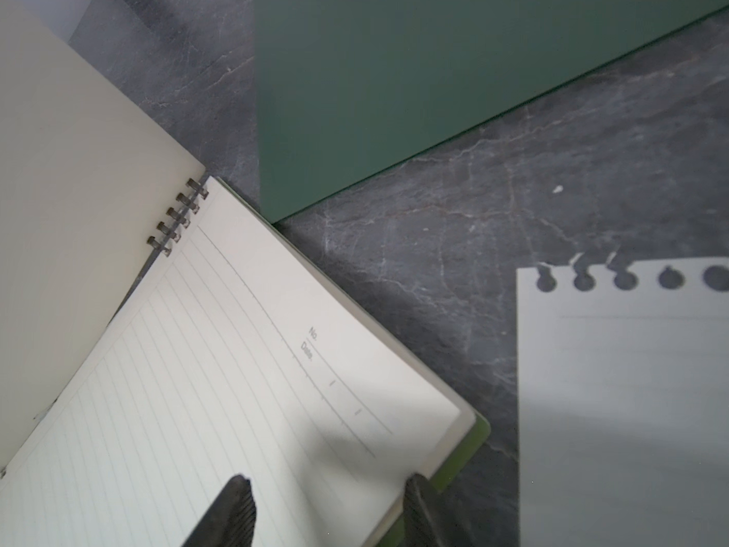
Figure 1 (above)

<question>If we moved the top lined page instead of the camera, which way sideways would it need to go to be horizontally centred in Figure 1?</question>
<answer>right</answer>
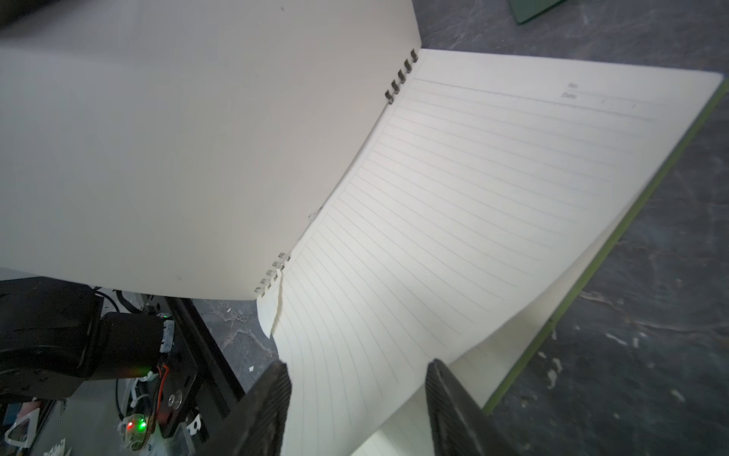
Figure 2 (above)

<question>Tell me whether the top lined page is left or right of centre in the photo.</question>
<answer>right</answer>
